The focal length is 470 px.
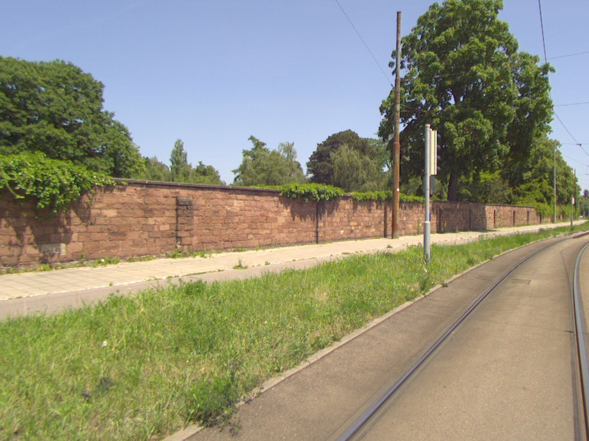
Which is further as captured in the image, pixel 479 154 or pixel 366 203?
pixel 479 154

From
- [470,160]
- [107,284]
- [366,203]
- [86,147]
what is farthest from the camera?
[86,147]

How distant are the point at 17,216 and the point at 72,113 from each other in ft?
138

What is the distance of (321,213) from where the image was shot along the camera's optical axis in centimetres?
1874

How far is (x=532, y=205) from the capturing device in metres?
52.2

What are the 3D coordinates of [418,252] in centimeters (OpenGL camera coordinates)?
(329, -80, -1245)

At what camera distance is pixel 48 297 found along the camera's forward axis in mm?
7680

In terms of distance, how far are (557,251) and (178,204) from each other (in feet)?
45.8

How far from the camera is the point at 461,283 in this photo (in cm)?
964

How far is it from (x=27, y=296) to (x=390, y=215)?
18.7m

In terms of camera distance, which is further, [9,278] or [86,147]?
[86,147]

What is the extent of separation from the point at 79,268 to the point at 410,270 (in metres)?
7.36

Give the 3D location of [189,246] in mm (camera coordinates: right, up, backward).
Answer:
(-2973, -712, -13498)

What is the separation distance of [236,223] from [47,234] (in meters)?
5.84

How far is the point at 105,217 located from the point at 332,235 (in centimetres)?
1008

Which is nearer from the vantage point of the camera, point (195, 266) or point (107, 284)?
point (107, 284)

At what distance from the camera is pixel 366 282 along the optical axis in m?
8.46

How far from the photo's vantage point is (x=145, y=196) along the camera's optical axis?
12405 mm

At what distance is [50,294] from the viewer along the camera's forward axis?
25.9 ft

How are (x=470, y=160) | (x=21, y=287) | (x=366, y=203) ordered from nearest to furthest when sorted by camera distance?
(x=21, y=287)
(x=366, y=203)
(x=470, y=160)

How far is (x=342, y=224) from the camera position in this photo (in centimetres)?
2022

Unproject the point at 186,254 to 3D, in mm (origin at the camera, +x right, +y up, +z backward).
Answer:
(-3013, -905, -13353)

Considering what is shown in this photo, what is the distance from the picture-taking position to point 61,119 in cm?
5028
